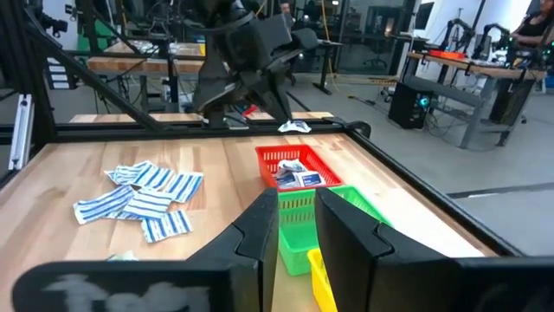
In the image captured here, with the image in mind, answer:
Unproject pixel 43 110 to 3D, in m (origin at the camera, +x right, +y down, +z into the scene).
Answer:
(-0.475, -0.087, 0.569)

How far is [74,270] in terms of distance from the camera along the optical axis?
0.112 feet

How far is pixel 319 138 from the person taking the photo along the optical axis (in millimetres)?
759

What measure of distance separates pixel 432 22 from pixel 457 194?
7.948 ft

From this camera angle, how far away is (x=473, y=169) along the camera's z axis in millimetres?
2620

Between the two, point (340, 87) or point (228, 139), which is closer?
point (228, 139)

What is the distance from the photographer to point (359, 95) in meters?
4.603

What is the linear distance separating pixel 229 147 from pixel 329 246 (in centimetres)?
58.9

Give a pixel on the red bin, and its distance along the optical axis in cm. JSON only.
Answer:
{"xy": [294, 163], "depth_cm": 52.1}

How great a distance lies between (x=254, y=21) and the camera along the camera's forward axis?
33.1 cm

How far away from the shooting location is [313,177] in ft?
1.610

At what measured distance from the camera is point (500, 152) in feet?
9.950

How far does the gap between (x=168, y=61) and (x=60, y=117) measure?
1.915 feet

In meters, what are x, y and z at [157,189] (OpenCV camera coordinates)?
(-0.202, 0.062, 0.479)

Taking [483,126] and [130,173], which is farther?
[483,126]

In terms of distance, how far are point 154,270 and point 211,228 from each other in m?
0.401

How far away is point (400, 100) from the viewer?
3.487 metres

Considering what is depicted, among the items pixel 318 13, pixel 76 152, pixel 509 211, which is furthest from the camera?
pixel 318 13
